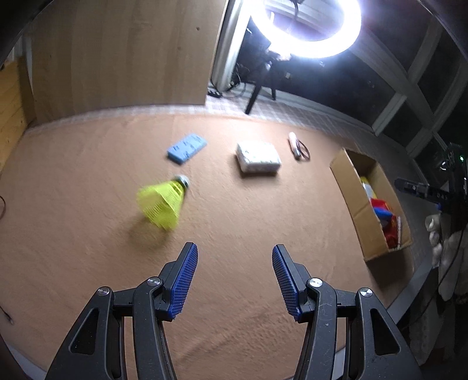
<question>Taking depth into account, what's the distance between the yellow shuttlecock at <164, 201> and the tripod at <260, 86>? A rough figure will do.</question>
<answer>402 mm.</answer>
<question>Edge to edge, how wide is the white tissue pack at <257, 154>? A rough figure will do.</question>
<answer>80 mm.</answer>
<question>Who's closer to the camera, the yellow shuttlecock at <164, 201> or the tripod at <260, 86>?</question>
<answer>The yellow shuttlecock.</answer>
